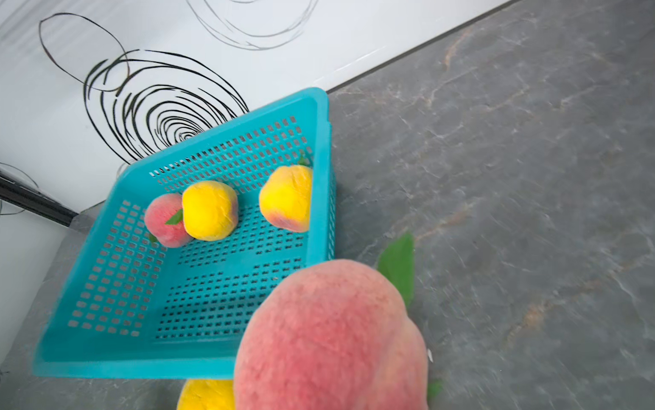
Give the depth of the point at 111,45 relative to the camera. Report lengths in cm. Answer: 46.7
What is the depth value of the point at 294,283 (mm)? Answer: 86
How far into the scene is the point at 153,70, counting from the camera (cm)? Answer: 49.8
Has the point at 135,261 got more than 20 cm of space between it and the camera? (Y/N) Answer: Y
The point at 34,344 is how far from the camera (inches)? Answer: 20.4
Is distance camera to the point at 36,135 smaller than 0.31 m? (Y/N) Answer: N
